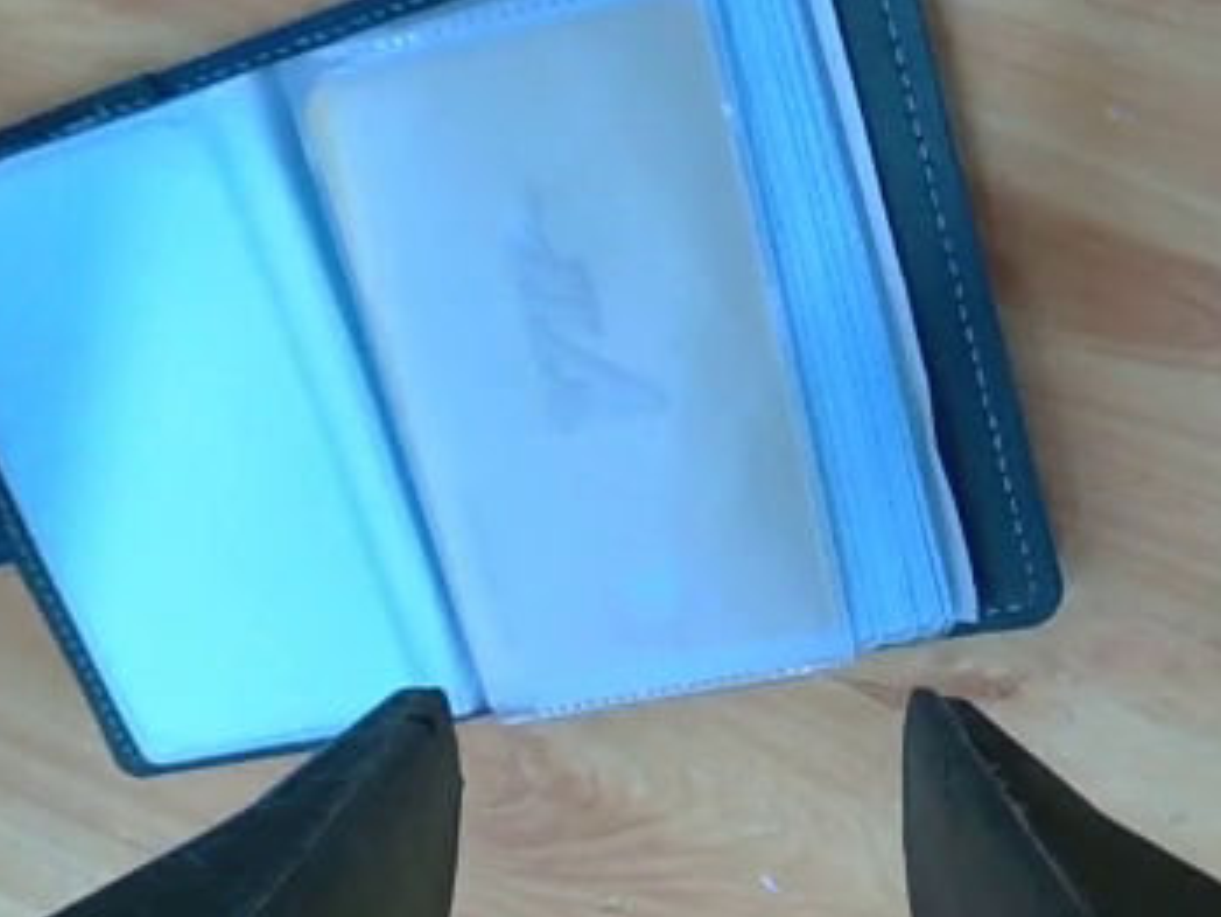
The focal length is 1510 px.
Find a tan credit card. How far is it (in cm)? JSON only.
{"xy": [523, 134], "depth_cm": 19.1}
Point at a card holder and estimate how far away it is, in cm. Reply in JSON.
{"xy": [460, 330], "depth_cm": 20.2}
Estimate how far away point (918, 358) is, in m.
0.190
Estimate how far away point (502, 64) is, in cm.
18.8
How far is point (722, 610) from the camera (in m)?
0.206
